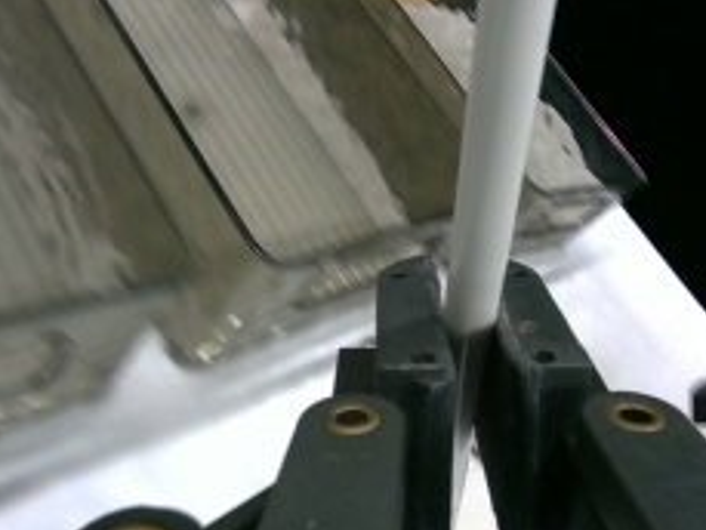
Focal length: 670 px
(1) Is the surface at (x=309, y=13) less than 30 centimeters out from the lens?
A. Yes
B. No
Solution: B.
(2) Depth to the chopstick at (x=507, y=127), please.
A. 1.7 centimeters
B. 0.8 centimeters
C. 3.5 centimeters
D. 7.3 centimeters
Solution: D.
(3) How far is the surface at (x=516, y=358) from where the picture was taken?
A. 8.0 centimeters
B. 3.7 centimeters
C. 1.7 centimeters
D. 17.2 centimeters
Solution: A.
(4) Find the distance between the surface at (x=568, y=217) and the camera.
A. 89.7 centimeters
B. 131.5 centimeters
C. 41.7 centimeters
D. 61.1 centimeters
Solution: C.
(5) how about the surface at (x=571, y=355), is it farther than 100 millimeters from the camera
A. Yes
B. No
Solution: B.
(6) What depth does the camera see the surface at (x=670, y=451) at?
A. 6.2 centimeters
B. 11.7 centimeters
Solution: A.
